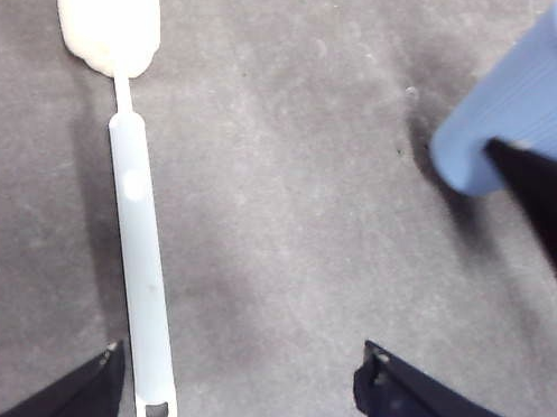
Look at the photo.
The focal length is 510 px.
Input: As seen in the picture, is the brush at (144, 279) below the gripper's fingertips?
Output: No.
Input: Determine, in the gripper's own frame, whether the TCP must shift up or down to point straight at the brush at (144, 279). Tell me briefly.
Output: Move down.
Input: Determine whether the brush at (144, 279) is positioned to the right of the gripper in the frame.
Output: No
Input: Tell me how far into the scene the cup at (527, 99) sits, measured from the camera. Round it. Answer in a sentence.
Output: Looking through the camera, the cup at (527, 99) is about 0.27m away.
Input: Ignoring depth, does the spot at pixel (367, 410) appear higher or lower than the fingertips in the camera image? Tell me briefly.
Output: The spot at pixel (367, 410) is lower in the camera image.
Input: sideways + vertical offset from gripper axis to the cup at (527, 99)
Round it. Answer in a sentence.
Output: Pointing the fingers straight at the cup at (527, 99) calls for a shift of 0.15m right and 0.06m up.
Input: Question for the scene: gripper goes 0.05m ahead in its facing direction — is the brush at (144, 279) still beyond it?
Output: Yes
